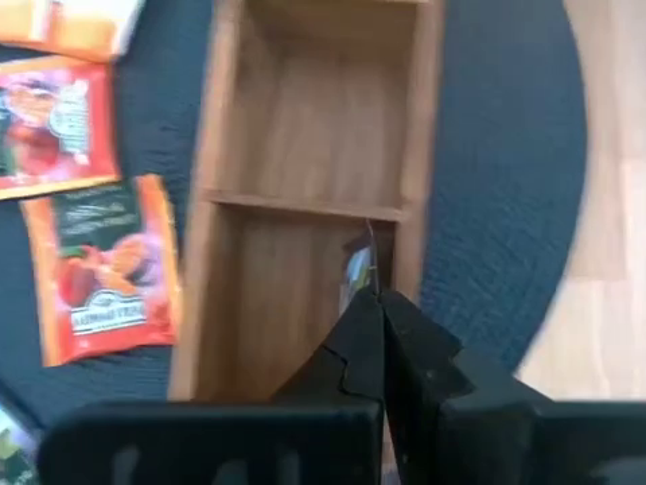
est. distance the spot at [78, 423] to the spot at [306, 205] (metres) = 0.118
est. distance the spot at [623, 196] to the spot at [18, 46] (metres) = 0.288
est. distance the spot at [325, 309] to the spot at [452, 53] (metres) = 0.128
the spot at [452, 53] depth (metres) = 0.197
lens-to-spot at [325, 309] distance (metres) = 0.187
